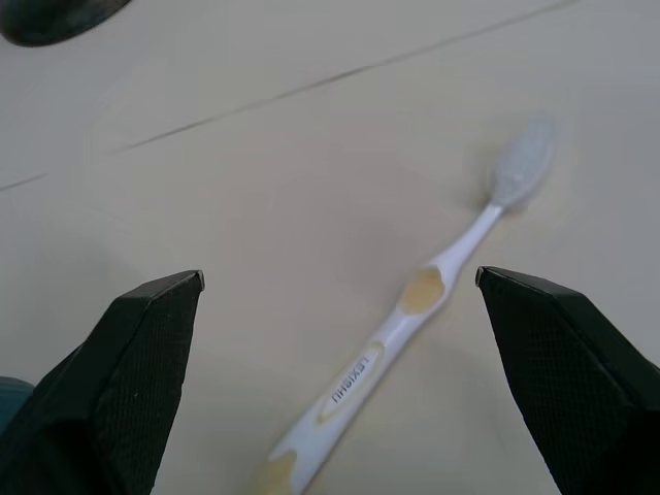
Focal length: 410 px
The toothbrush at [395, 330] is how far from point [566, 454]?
88 mm
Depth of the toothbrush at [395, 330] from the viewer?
155 mm
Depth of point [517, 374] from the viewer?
84 mm
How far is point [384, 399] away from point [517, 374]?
74 mm
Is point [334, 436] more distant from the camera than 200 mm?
No
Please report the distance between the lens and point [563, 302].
72 mm
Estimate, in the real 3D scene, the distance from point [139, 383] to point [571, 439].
71 mm
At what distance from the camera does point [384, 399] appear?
149 mm
